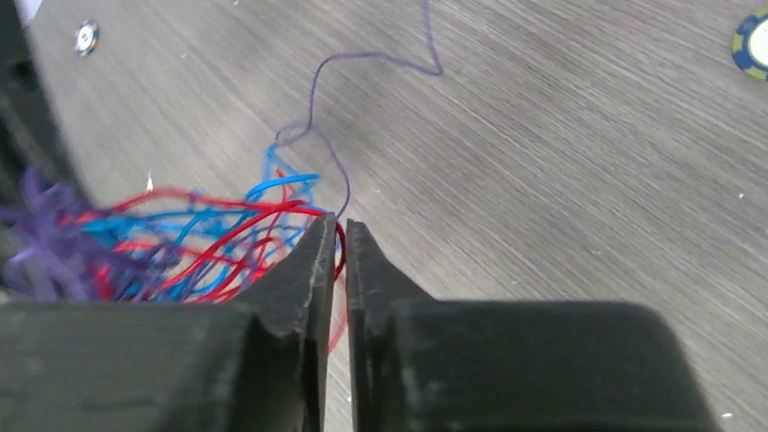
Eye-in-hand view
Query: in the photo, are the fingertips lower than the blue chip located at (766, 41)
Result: yes
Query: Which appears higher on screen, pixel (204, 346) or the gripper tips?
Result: the gripper tips
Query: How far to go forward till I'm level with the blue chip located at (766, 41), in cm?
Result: 11.5
